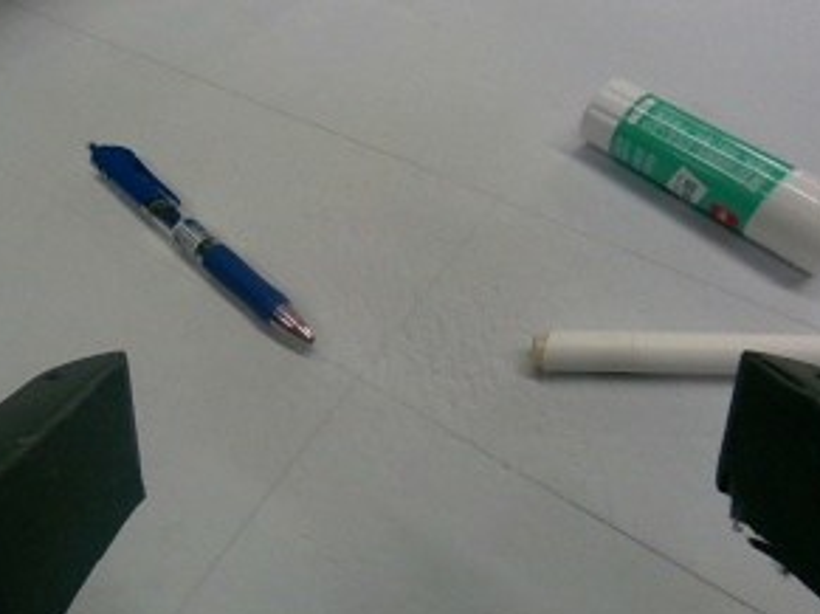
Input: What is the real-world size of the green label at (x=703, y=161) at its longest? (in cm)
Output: ~5.4 cm
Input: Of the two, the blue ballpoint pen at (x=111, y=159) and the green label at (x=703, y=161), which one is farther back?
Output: The blue ballpoint pen
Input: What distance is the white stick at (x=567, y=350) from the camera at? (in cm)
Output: ~18.9 cm
